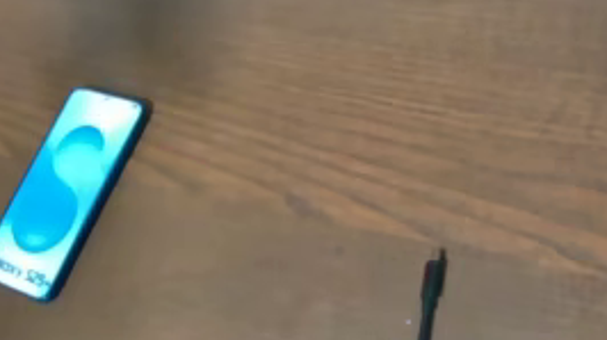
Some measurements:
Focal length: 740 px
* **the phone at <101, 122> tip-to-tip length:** 156mm
